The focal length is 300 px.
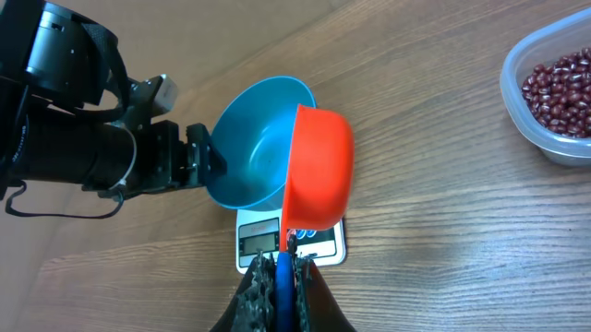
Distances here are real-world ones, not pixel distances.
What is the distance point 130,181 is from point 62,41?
12.4cm

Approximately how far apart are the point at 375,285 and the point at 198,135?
0.238 metres

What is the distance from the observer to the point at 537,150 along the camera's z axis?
27.3cm

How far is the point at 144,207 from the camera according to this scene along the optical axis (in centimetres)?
61.3

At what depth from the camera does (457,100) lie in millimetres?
335

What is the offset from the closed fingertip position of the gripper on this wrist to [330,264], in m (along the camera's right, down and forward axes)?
(0.041, 0.074, 0.231)

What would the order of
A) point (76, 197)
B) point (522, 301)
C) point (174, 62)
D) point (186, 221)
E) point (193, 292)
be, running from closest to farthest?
1. point (522, 301)
2. point (193, 292)
3. point (186, 221)
4. point (174, 62)
5. point (76, 197)

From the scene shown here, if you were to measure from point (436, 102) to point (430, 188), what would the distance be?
4.20 inches

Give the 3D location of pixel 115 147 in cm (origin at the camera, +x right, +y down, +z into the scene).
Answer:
(-15.3, -1.5, 25.7)

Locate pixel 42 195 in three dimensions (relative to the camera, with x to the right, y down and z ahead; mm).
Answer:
(-699, 84, 825)

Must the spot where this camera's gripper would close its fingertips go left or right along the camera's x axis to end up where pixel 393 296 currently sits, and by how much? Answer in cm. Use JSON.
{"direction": "right", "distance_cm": 9.8}

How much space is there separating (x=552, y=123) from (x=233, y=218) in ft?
1.267

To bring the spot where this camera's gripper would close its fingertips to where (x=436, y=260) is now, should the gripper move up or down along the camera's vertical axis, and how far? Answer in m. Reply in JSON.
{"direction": "down", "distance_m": 0.056}

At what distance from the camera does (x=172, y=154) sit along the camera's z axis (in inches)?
11.37

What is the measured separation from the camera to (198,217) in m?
0.502

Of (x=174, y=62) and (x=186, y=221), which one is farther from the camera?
(x=174, y=62)

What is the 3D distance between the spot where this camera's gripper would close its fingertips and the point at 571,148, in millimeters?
223

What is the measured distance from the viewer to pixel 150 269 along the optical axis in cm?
51.5

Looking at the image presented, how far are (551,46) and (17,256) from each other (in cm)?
110.0

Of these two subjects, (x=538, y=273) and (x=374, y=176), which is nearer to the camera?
(x=538, y=273)

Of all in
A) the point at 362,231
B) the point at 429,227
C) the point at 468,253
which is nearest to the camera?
the point at 468,253

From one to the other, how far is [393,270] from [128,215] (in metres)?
0.563

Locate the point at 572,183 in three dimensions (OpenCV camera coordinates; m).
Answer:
(0.235, 0.016, 0.249)

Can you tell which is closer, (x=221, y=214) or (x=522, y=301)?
(x=522, y=301)

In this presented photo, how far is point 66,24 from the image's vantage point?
20.8 cm

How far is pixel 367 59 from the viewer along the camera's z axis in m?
0.436

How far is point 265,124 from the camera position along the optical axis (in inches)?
16.42
